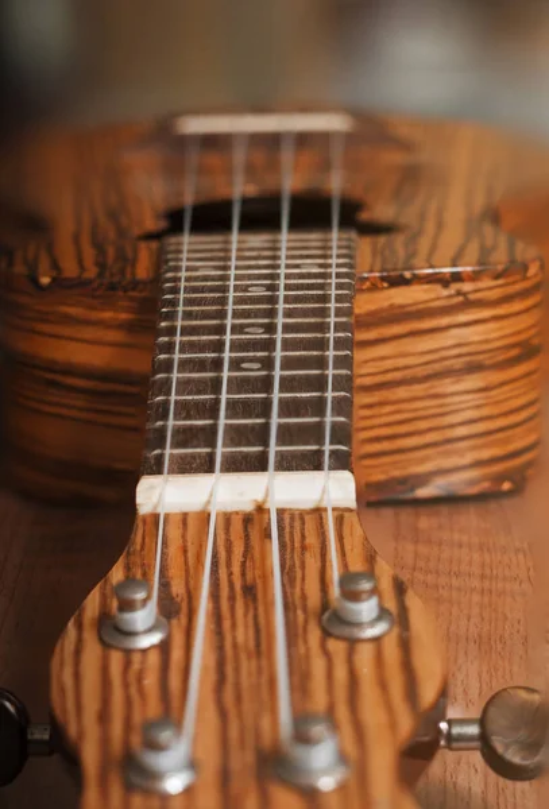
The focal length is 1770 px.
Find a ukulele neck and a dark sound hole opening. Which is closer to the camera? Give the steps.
Ukulele neck: at (251, 372), depth ≈ 38.7 cm
Dark sound hole opening: at (271, 216), depth ≈ 48.5 cm
Depths: 38.7 < 48.5
Answer: ukulele neck
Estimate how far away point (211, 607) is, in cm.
31.3
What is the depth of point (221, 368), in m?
0.390
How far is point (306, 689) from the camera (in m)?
0.291
